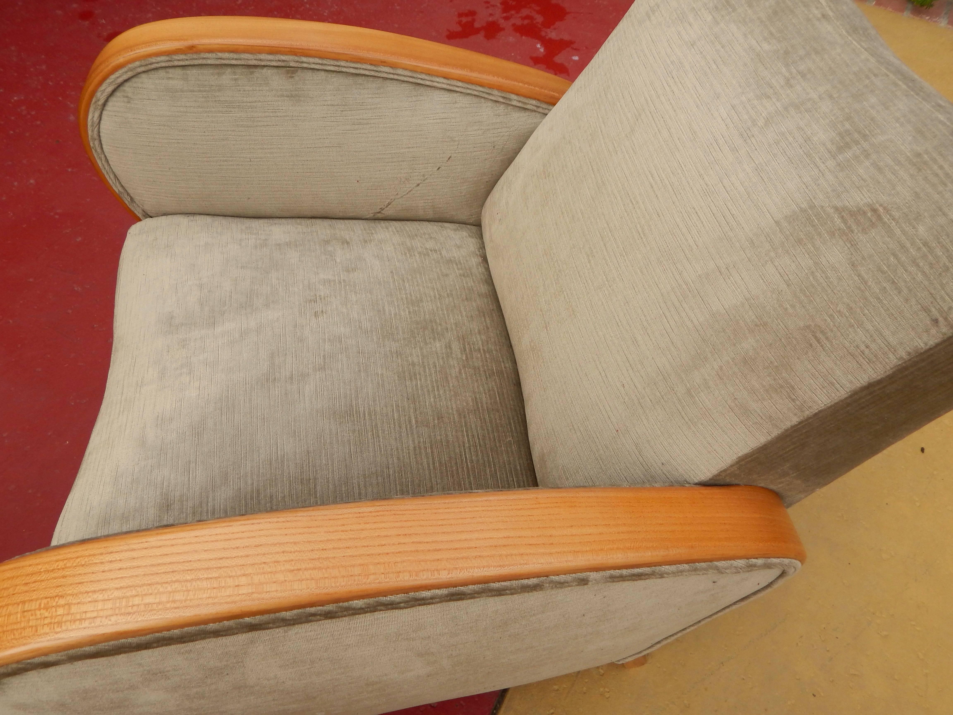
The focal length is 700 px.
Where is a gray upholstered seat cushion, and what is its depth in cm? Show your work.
Location: (297, 372)
Edges: (103, 402), (507, 337)
Size in pixels = sqrt((507 - 103)^2 + (402 - 337)^2) = 409 px
Actual size ≈ 49.8 cm
Distance = focal length * actual size / size in pixels = 700 * 49.8 / 409 = 85.2 cm
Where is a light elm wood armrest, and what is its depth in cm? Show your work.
Location: (254, 146)
Edges: (79, 115), (540, 115)
Size in pixels = 540 - 79 = 461 px
Actual size ≈ 61.4 cm
Distance = focal length * actual size / size in pixels = 700 * 61.4 / 461 = 93.2 cm
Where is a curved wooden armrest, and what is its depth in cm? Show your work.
Location: (308, 47)
Edges: (102, 50), (567, 81)
Size in pixels = sqrt((567 - 102)^2 + (81 - 50)^2) = 466 px
Actual size ≈ 58.9 cm
Distance = focal length * actual size / size in pixels = 700 * 58.9 / 466 = 88.5 cm
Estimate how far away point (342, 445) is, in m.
0.795
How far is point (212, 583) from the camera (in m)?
0.546
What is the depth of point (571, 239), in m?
0.801
